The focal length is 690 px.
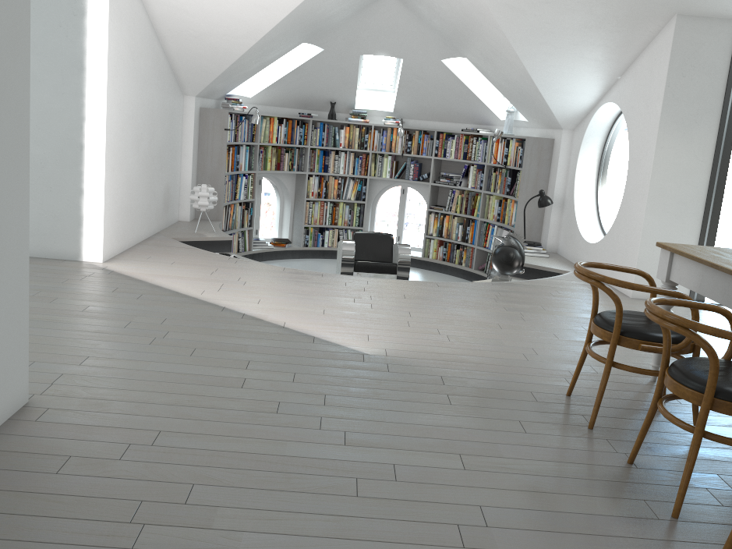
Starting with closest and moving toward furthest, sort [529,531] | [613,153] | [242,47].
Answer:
[529,531] → [242,47] → [613,153]

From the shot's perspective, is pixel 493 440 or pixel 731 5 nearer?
pixel 493 440

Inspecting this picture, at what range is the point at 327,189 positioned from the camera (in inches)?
400

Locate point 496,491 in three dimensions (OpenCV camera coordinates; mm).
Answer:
(488, 808, 2616)

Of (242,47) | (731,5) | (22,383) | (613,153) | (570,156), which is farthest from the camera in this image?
(613,153)

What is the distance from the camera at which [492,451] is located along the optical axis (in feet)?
9.64

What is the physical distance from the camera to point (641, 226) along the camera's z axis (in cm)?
613

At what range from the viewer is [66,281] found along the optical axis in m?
5.02

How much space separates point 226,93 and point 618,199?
49.8 ft

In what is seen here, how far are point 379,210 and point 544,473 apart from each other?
31.5 meters

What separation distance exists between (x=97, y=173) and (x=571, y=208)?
5.18m

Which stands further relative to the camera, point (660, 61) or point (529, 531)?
point (660, 61)

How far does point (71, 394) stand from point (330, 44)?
6.60 meters

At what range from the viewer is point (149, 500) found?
2334mm

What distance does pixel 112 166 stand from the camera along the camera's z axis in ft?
18.8

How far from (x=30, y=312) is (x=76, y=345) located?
0.70m

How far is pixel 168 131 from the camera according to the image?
7410 mm

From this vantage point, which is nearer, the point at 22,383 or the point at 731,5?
the point at 22,383

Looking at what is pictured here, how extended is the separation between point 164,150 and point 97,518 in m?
5.69

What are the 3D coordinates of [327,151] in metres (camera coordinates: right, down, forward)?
(-0.56, -1.80, 10.08)

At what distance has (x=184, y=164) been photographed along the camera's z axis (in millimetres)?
8119

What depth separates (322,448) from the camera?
2.82 meters

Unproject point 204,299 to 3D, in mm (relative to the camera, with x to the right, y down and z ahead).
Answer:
(-1144, 173, 4888)
